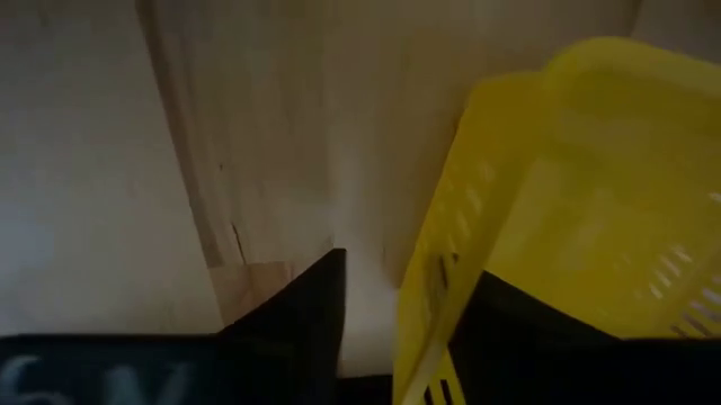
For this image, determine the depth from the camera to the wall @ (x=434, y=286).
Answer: It's roughly 9.7 cm from the lens.
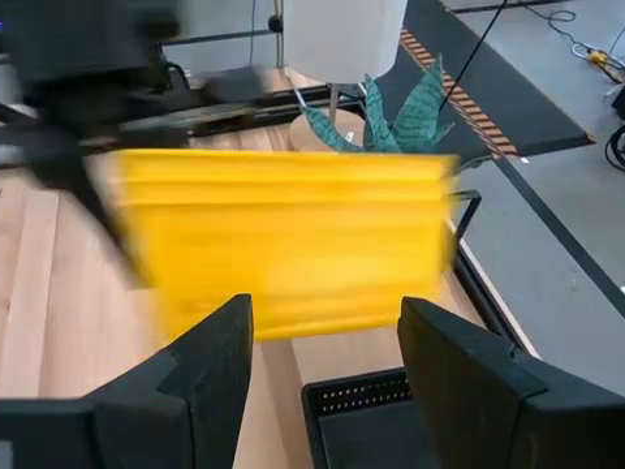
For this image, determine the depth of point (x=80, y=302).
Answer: It's roughly 52.3 cm from the lens.
